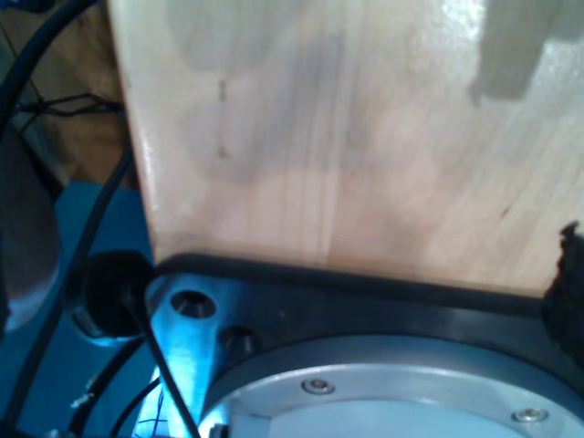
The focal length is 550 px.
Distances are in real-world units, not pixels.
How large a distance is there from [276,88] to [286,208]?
3.0cm

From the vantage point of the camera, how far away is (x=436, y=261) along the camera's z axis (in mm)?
129

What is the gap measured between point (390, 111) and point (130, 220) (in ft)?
3.817

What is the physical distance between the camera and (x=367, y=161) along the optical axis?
4.38 inches

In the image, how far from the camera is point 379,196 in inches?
4.62

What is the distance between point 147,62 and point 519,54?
0.065 metres

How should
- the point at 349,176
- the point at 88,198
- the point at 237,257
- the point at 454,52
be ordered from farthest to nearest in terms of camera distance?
1. the point at 88,198
2. the point at 237,257
3. the point at 349,176
4. the point at 454,52

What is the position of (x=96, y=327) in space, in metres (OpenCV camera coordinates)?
(-0.050, 0.027, 0.145)

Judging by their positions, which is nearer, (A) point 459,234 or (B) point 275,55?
(B) point 275,55

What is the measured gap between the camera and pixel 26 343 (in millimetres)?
1068

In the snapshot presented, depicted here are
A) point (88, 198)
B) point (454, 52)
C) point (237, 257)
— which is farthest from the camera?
point (88, 198)

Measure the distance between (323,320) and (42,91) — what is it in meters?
1.091

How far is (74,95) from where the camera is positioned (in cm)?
107.5

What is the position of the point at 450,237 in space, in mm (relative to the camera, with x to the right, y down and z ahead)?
(36, 3, 123)

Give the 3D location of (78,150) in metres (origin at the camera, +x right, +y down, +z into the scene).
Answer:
(-0.446, -0.153, 1.179)

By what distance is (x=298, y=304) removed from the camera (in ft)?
0.451

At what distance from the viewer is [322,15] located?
92 mm

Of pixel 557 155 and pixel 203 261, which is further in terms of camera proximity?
pixel 203 261

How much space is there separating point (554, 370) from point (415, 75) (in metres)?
0.090

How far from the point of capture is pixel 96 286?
14.7 centimetres

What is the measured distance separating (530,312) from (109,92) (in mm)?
1046

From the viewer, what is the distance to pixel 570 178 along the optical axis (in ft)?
0.358
